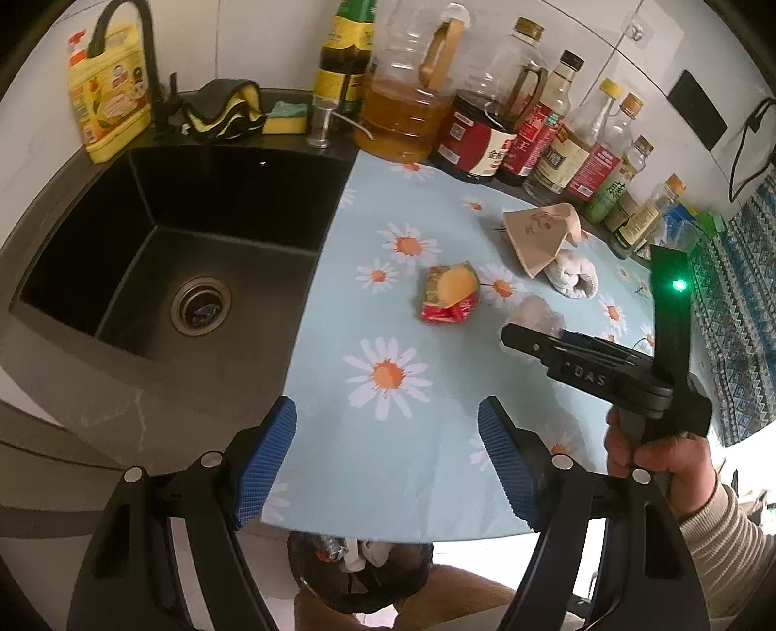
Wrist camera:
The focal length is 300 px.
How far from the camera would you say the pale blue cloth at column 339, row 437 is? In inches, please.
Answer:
7.6
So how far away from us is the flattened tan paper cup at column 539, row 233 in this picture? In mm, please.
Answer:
277
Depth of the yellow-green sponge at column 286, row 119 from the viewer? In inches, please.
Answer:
12.9
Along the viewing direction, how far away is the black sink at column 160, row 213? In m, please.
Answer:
0.409
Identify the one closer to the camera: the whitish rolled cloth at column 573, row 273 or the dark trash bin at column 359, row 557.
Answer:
whitish rolled cloth
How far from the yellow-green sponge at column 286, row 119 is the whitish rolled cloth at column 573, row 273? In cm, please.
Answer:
41.6
